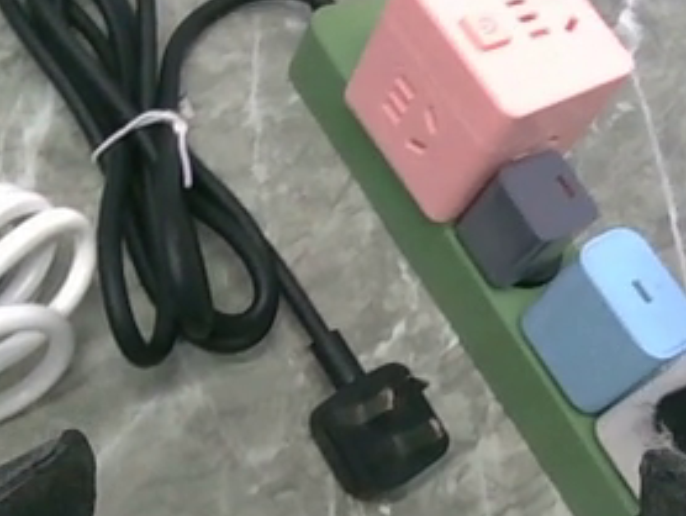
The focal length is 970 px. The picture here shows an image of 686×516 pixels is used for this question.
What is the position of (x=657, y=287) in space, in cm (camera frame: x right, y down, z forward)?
(9.5, 0.9, 28.8)

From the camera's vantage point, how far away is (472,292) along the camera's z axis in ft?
1.084

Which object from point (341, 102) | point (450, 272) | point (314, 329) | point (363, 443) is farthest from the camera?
point (341, 102)

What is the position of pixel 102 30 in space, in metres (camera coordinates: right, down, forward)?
(-0.082, -0.077, 0.344)

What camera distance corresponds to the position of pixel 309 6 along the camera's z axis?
403mm

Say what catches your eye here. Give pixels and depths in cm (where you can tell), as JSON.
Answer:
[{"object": "strip", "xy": [484, 329], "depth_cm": 33.1}, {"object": "loose black plug", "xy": [383, 428], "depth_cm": 29.2}, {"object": "coiled black cable", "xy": [119, 114]}]

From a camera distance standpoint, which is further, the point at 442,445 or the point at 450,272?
the point at 450,272

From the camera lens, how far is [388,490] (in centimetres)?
28.9

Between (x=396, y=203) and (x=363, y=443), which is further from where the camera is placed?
(x=396, y=203)

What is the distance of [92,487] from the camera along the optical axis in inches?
5.98

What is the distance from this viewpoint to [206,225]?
0.331m

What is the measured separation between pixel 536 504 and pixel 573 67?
14.4cm

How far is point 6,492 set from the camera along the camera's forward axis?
119 millimetres

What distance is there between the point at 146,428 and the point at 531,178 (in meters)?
0.141

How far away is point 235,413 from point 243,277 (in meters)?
0.048

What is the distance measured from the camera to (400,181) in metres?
0.345

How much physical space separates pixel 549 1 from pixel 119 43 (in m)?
0.143

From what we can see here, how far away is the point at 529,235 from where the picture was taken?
0.299 meters
